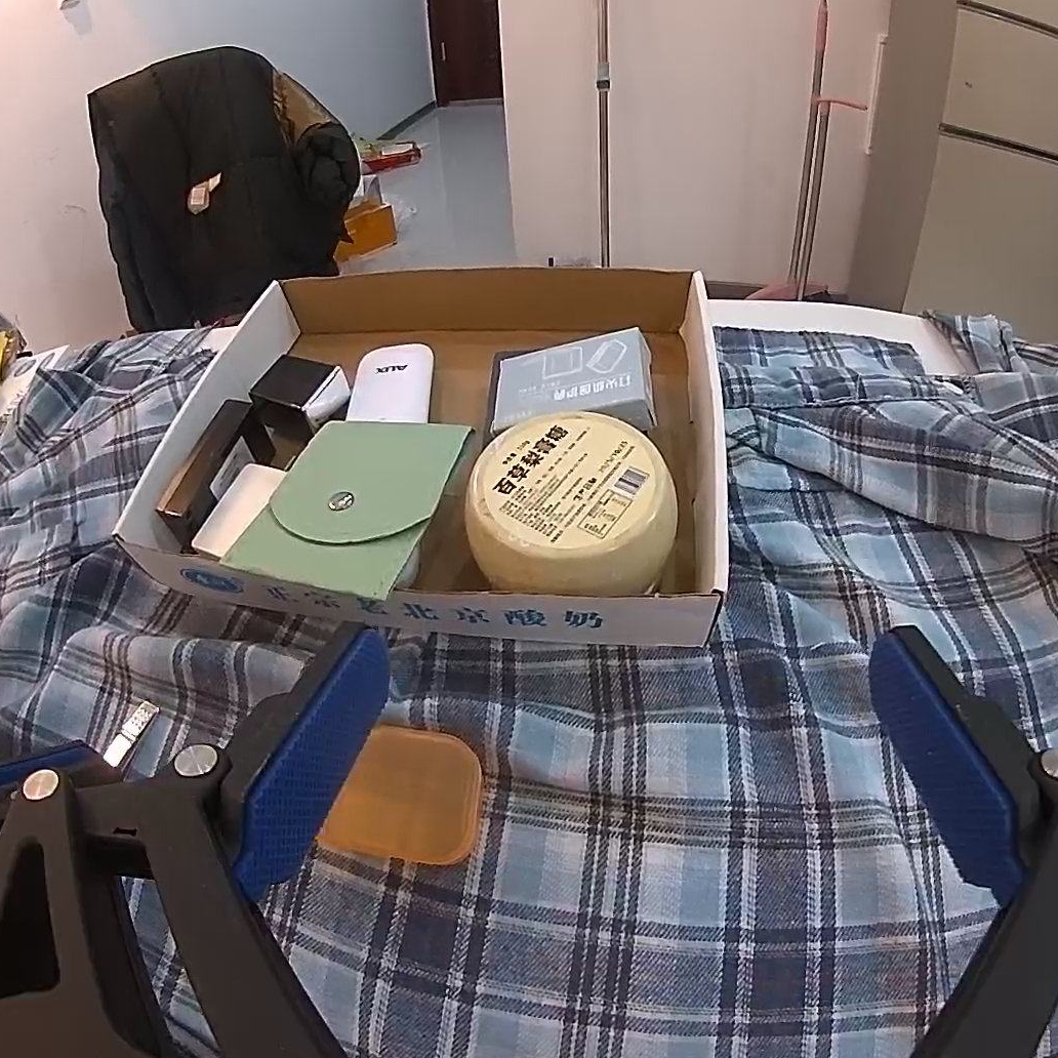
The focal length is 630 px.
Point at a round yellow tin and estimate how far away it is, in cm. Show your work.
Pixel: (570, 502)
Edges: (466, 498), (678, 509)
Span in pixels = √((678 − 466)² + (509 − 498)²) = 212 px
Physical span ≈ 6.9 cm
Distance = focal length × physical span ÷ span in pixels = 630 × 6.9 ÷ 212 = 20.5 cm
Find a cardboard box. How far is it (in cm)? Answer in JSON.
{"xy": [442, 605], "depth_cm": 19.4}
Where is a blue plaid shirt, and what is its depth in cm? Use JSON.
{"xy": [883, 538], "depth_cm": 25.2}
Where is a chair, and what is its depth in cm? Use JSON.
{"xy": [216, 179], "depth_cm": 105.3}
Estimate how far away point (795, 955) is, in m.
0.14
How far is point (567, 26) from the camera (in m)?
1.27
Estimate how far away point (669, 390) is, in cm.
30.4
